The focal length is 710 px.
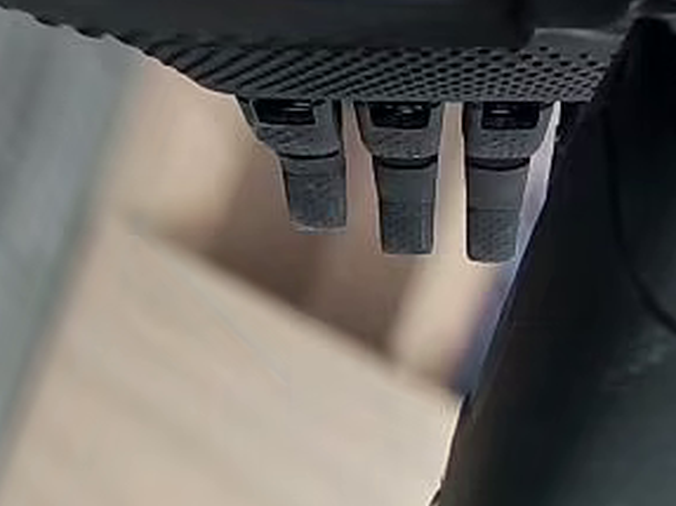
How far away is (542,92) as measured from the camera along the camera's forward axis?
0.099 meters

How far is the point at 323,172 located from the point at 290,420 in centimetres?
54.6

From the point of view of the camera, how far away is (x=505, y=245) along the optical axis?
0.602 ft

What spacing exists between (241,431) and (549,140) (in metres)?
0.623

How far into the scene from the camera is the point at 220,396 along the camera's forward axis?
74.2cm

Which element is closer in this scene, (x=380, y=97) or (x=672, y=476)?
(x=672, y=476)

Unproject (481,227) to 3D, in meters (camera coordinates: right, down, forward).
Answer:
(0.037, -0.006, 0.180)

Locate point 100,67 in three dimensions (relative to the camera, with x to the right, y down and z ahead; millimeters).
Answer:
(-255, -206, 843)

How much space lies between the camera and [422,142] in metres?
0.159

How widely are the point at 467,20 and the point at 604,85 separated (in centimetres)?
1.3

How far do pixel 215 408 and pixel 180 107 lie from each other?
34.7 cm

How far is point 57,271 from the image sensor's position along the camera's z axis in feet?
2.963

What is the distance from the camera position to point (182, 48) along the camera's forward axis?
88 millimetres

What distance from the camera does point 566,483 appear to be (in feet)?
0.199

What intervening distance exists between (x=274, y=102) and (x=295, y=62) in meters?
0.036

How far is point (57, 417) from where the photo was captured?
2.887ft

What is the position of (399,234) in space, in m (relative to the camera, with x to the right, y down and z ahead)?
(0.017, -0.005, 0.201)

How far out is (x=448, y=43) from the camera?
0.064m

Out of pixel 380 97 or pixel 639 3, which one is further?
pixel 380 97

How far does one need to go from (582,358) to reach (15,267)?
34.78 inches
